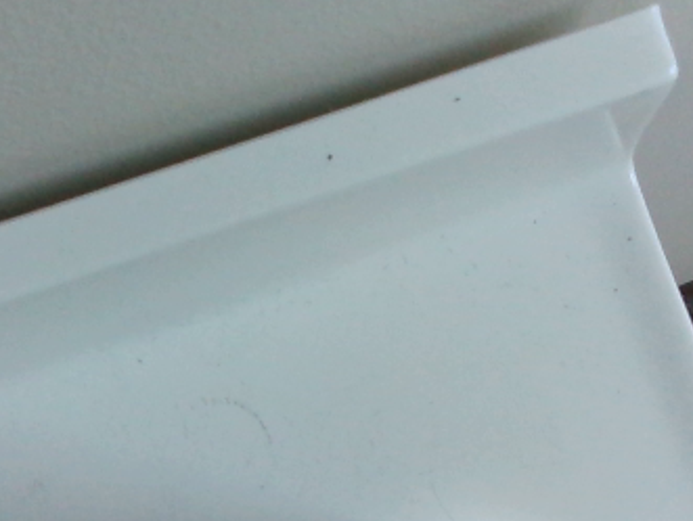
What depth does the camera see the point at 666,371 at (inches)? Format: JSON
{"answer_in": 13.4}

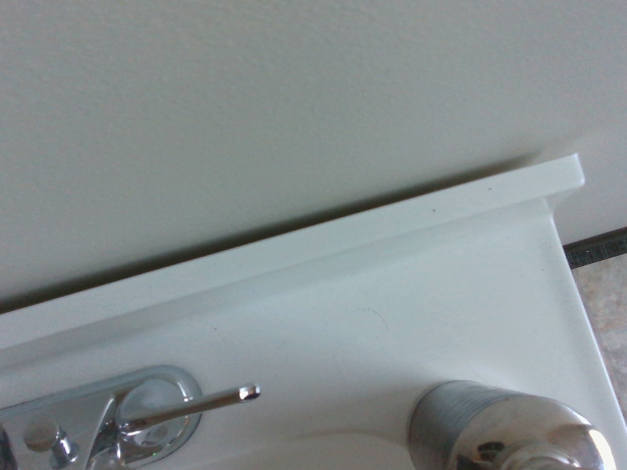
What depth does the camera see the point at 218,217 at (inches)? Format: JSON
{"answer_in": 11.7}

